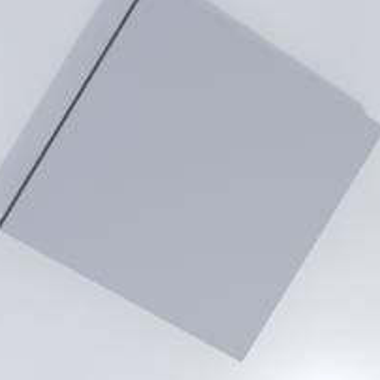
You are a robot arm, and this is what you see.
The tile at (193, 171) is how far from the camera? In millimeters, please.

Maybe 255 millimeters.

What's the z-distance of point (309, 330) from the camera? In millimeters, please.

Estimated at 282 millimeters.

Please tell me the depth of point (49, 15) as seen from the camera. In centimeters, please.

Somewhere near 24.9 centimeters.

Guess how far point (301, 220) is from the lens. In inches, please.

It's roughly 10.4 inches from the lens.

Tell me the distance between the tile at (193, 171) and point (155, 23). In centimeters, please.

About 4.3 centimeters.

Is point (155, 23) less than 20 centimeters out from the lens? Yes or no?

no

